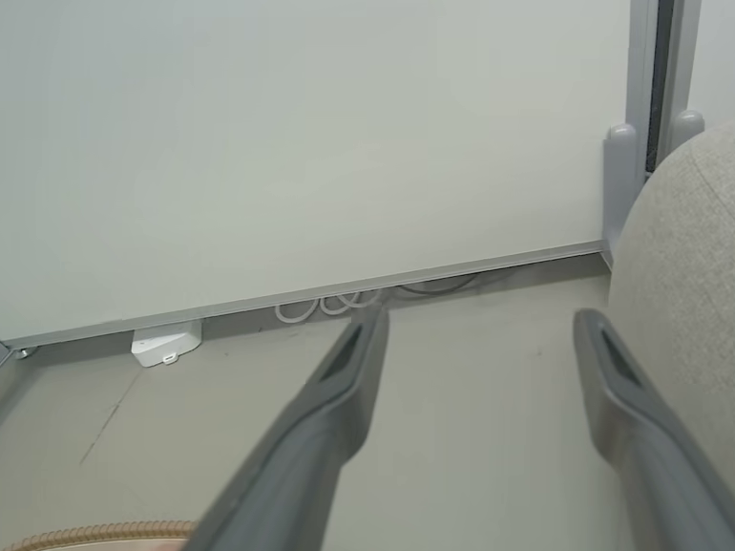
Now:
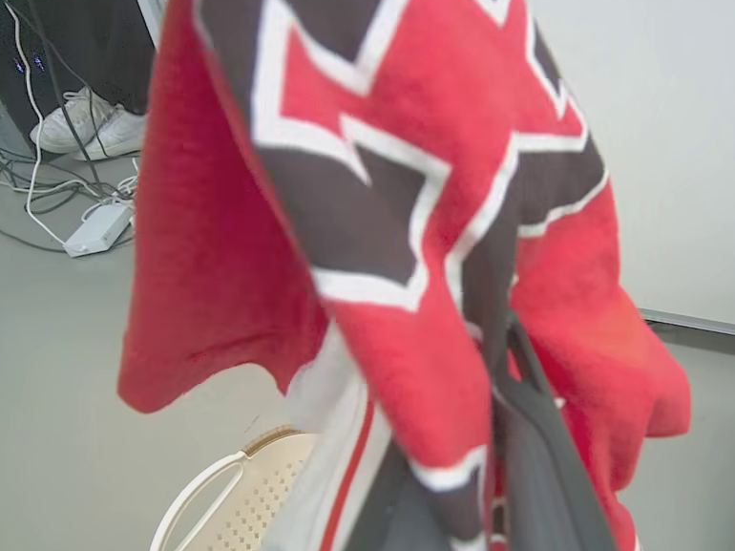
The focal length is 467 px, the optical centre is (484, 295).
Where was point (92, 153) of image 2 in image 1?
out of view
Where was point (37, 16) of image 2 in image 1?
out of view
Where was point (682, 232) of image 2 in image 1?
[444, 169]
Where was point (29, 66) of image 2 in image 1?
out of view
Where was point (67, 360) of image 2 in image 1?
out of view
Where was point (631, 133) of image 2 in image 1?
[341, 73]
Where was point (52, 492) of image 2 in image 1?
out of view
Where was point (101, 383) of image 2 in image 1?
out of view
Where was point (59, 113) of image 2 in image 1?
out of view
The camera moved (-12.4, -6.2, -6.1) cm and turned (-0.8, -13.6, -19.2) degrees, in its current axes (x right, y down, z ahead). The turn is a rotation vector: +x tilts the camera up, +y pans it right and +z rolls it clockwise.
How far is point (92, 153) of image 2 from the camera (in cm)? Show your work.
Same point in image 1: out of view, so can't triangulate
Estimated depth ≈ 136.5 cm
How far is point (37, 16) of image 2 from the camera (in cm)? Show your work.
Same point in image 1: out of view, so can't triangulate
Estimated depth ≈ 120.5 cm
